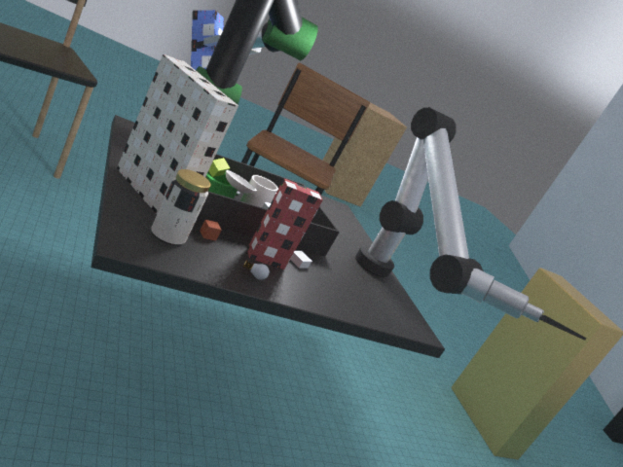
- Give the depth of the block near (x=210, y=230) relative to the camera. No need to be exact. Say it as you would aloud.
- One hundred seventeen centimetres
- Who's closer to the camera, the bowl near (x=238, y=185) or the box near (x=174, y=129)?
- The box
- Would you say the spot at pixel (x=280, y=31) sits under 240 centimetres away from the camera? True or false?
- True
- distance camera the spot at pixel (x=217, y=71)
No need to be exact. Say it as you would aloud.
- One hundred thirty-eight centimetres
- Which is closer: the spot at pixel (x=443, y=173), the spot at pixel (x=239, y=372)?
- The spot at pixel (x=443, y=173)
